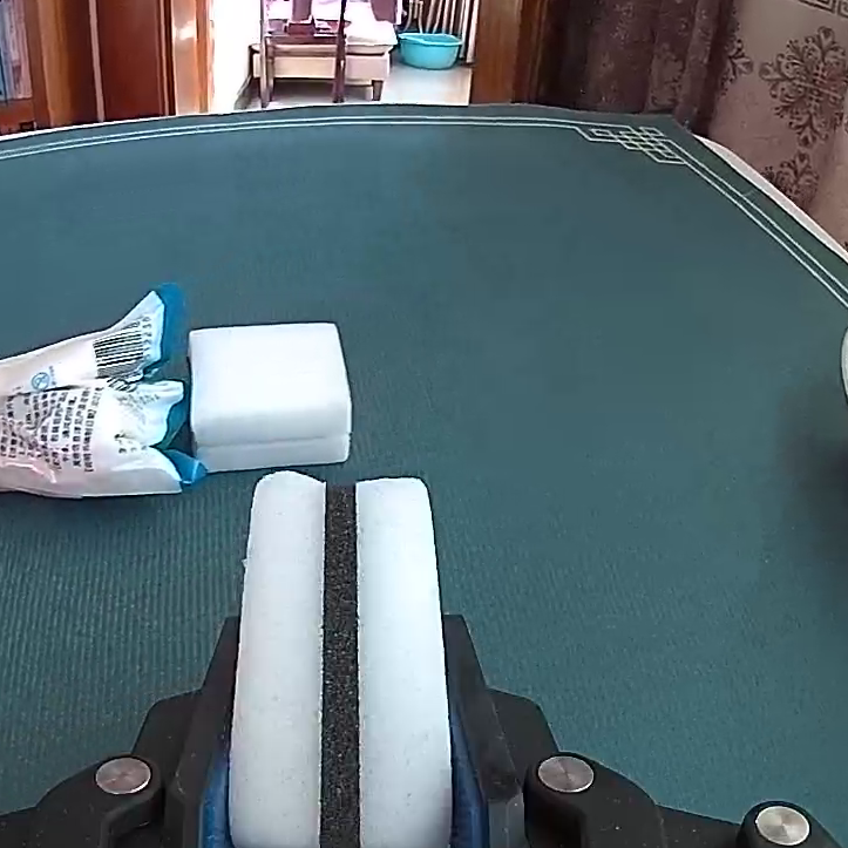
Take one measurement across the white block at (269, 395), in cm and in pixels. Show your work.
Real size ~ 4.9 cm
Edge pixels: (190, 401), (348, 391)
Size in the image = sqrt((348 - 190)**2 + (401 - 391)**2) = 158 px
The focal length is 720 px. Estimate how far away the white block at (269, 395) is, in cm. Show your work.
Depth = focal length * real size / size in the image = 720 * 4.9 / 158 = 22.3 cm
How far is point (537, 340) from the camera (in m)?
0.294
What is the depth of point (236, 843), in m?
0.079
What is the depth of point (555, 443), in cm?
25.0
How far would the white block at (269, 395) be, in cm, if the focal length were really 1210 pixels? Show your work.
Depth = focal length * real size / size in the image = 1210 * 4.9 / 158 = 37.5 cm
